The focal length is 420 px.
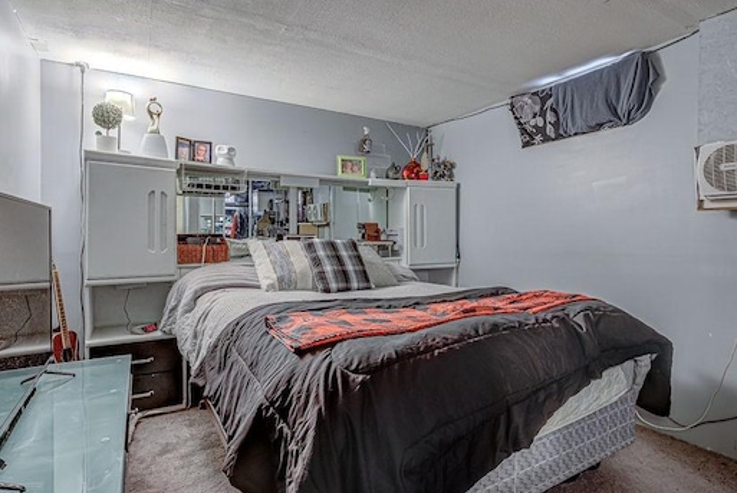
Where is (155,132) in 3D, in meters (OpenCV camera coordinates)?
(-1.42, -0.77, 2.96)

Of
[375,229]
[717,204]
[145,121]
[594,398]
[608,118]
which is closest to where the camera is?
[594,398]

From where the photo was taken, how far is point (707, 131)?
2064 mm

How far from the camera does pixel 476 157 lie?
3699 mm

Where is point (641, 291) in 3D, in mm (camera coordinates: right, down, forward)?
(1658, 269, 2442)

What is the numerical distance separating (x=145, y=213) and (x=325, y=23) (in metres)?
1.61

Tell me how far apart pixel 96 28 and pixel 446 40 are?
6.18 ft

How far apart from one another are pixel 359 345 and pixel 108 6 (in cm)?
210

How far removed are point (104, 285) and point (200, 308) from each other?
0.85 m

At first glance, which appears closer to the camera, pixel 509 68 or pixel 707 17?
pixel 707 17

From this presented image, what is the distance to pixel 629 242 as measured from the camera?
8.19 ft

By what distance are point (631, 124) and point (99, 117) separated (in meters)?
3.27

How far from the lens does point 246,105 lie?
11.1 ft

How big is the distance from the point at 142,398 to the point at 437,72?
2774 millimetres

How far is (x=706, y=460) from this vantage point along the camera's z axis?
203 centimetres

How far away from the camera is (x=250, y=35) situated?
237 cm

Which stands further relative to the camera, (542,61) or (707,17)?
(542,61)

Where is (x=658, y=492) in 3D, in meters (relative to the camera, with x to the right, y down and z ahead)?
(1.27, 1.07, 1.76)

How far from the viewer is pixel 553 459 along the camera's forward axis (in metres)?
1.52

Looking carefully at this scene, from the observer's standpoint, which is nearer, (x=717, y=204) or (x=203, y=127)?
(x=717, y=204)

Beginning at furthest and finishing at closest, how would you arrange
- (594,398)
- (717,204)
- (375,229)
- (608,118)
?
(375,229), (608,118), (717,204), (594,398)

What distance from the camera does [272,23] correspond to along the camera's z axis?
2.24m

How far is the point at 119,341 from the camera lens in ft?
8.69
